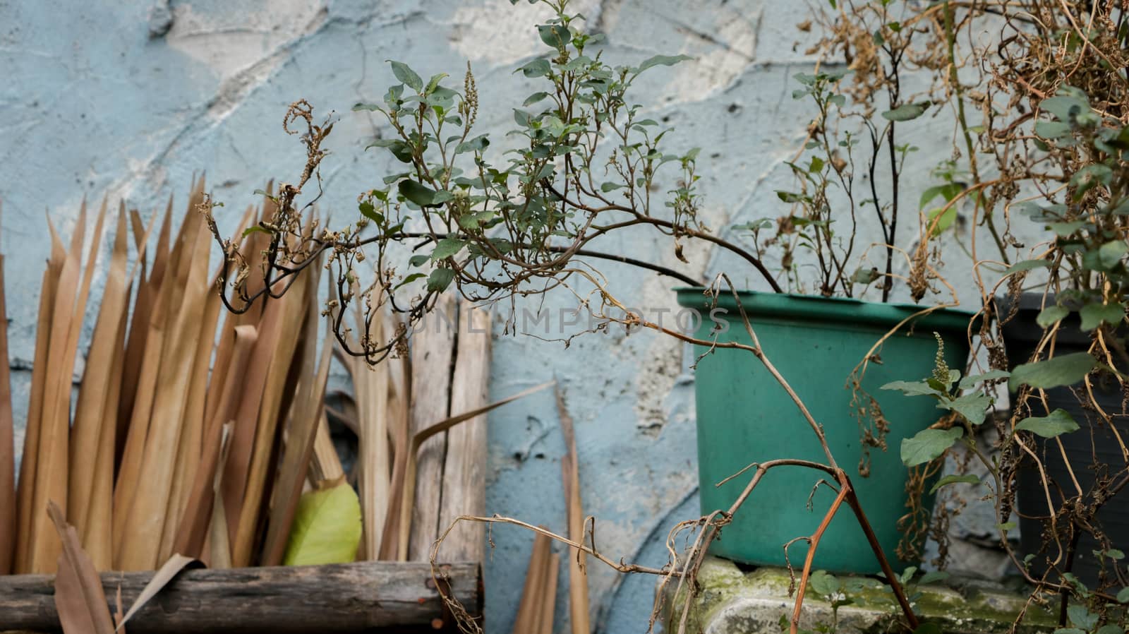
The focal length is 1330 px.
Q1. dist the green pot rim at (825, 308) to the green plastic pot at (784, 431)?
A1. 0.11 m

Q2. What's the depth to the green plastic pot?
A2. 1.09 m

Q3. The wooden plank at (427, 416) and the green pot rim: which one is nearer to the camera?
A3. the green pot rim

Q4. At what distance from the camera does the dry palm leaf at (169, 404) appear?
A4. 1.18 m

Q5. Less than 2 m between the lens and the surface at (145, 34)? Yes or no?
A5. yes

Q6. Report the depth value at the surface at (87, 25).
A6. 1.39 m

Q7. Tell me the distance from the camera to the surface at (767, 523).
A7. 1.09 m

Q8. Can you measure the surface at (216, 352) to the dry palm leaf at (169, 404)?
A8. 0.08 m

